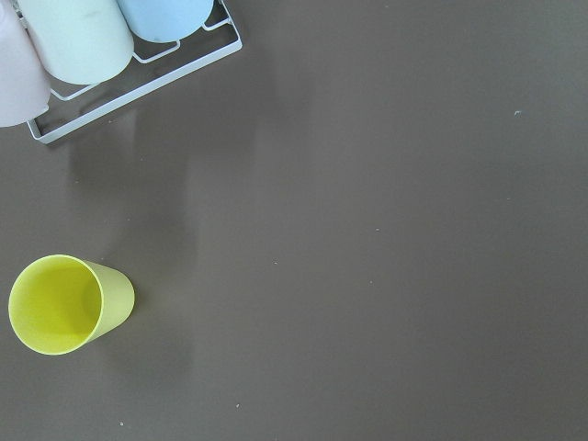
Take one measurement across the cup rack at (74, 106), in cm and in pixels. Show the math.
Real size ≈ 23.3 cm
Opposite edges: (28, 121), (232, 21)
Size in pixels = √((232 − 28)² + (121 − 21)²) = 227 px
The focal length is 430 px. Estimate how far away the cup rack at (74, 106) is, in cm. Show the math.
Depth = focal length × real size ÷ size in pixels = 430 × 23.3 ÷ 227 = 44.1 cm
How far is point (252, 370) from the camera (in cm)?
39.7
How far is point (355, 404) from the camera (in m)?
0.388
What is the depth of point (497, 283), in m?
0.394
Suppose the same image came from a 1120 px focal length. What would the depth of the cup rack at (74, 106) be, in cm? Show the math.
Depth = focal length × real size ÷ size in pixels = 1120 × 23.3 ÷ 227 = 115.0 cm
